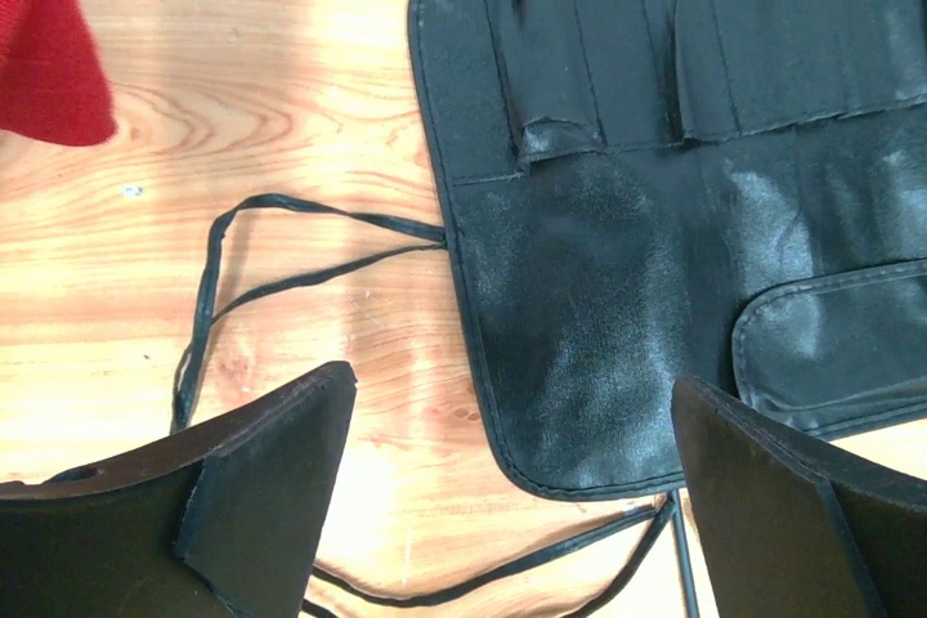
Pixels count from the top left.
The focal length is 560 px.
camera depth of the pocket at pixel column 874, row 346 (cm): 23.4
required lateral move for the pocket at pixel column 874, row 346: right
